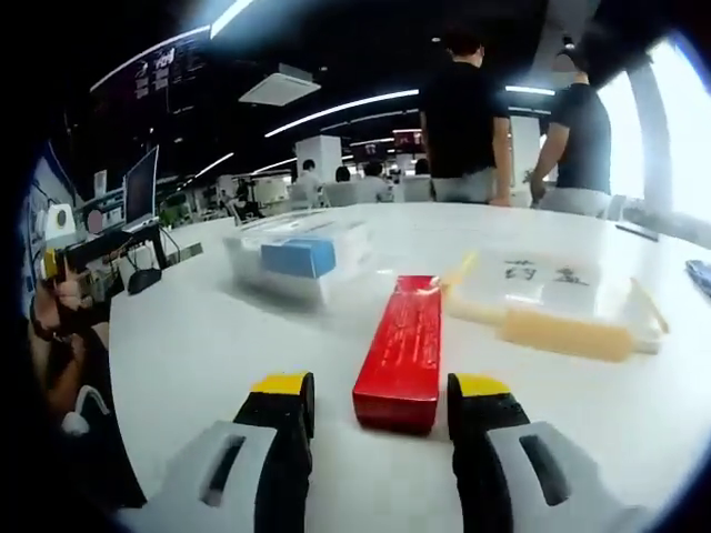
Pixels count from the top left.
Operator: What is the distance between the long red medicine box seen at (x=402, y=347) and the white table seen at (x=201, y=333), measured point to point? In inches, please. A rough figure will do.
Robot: 8 in
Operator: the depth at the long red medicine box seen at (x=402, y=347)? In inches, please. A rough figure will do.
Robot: 5 in
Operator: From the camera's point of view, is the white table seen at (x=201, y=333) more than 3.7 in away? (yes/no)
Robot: yes
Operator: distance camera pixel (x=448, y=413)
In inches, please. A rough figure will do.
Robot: 4 in
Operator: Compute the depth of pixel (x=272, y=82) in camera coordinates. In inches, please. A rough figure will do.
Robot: 84 in
